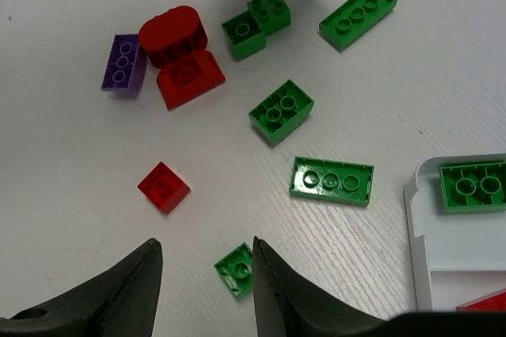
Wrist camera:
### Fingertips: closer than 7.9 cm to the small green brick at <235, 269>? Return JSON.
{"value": false}

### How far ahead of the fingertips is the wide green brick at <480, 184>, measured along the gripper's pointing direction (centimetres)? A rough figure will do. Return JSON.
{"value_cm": 10}

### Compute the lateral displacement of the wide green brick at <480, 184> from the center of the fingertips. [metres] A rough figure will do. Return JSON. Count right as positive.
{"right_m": 0.19}

